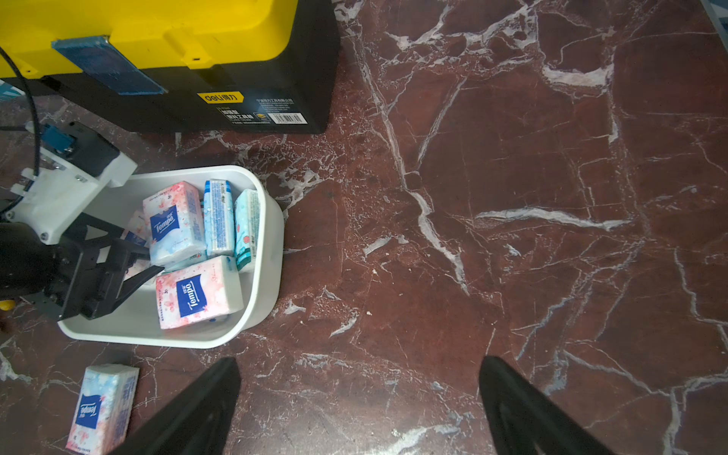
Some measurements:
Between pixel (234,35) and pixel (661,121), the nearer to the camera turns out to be pixel (234,35).
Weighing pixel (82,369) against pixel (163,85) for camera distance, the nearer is pixel (163,85).
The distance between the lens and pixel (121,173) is 241 millimetres.
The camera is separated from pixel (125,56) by 217 millimetres.
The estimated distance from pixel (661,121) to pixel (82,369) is 702 millimetres.
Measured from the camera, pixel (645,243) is 229 millimetres away.
